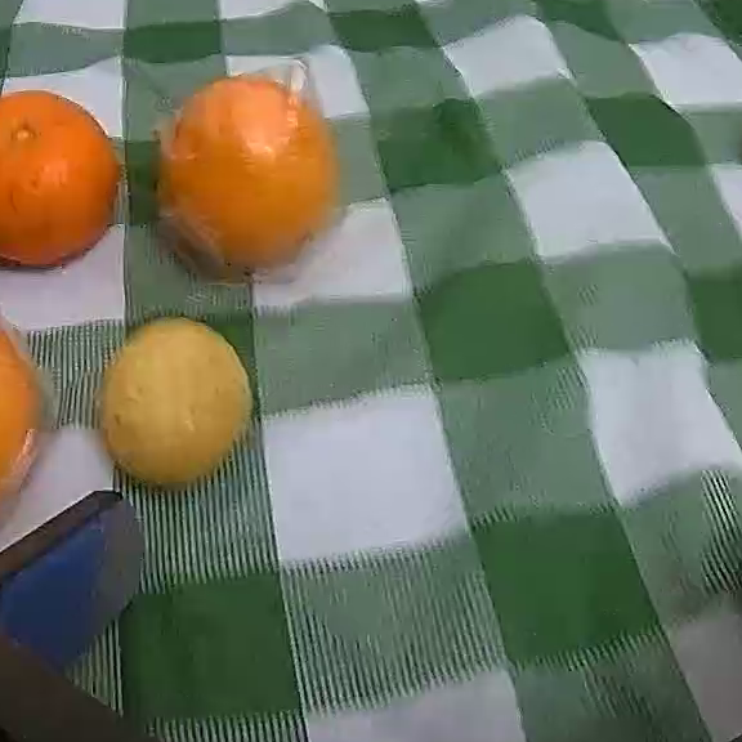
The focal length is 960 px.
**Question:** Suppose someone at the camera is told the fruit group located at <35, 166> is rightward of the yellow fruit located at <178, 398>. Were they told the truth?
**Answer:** No.

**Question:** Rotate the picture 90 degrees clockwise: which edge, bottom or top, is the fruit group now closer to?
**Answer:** Top.

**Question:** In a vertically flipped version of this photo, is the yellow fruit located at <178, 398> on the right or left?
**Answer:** Left.

